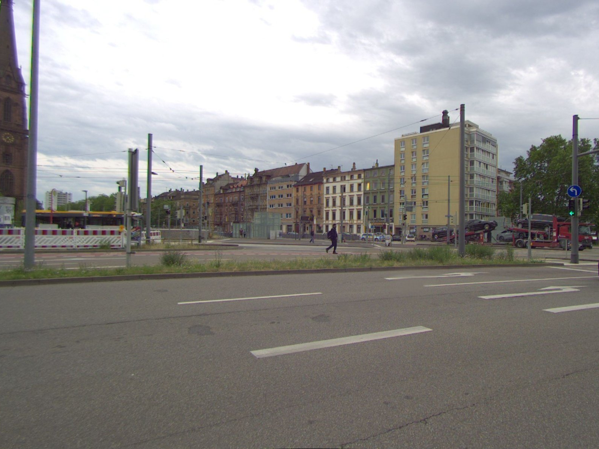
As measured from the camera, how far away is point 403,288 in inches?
336

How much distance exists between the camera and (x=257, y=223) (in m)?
60.7

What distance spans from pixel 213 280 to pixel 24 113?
6.05 metres

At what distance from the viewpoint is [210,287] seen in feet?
26.6

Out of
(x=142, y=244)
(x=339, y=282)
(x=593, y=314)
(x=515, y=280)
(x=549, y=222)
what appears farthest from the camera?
(x=549, y=222)

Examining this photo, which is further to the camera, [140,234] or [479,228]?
[479,228]

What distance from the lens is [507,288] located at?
29.1 ft

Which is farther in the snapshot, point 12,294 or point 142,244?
point 142,244

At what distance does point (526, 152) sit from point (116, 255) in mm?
78362

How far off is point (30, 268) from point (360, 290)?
25.2 feet

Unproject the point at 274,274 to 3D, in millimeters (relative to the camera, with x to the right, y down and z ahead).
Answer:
(-698, 1346, 10310)

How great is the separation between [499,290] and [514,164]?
261 feet

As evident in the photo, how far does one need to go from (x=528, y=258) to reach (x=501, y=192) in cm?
6405

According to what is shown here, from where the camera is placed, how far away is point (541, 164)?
70174 mm

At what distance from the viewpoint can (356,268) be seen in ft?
39.5

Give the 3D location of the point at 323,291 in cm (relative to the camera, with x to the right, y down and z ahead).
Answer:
(53, 140, 799)

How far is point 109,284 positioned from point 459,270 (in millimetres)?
10305

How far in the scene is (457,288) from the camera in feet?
28.9

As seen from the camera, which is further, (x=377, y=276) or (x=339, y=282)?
(x=377, y=276)

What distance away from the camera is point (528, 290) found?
346 inches

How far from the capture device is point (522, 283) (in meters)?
9.69

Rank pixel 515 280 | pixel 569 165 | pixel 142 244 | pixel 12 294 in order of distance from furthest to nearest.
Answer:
1. pixel 569 165
2. pixel 142 244
3. pixel 515 280
4. pixel 12 294

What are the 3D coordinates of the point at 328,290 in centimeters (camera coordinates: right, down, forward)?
(63, 139, 802)
